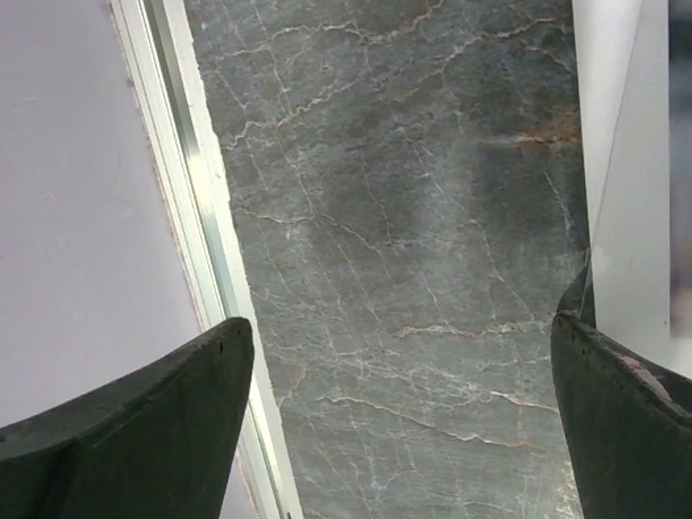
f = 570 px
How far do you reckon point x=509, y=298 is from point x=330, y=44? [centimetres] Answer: 7.9
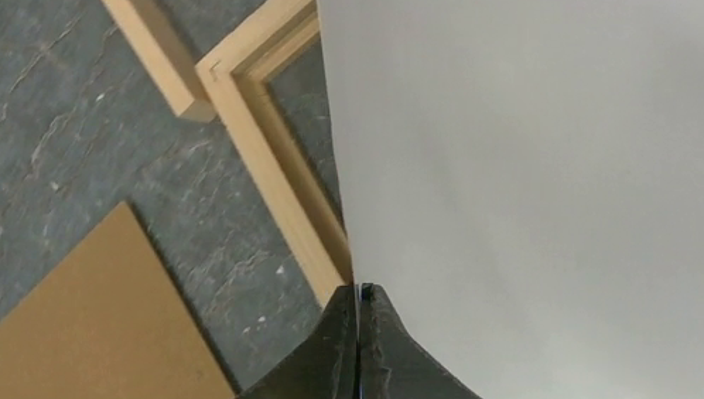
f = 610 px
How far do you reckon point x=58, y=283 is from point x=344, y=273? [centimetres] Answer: 18.4
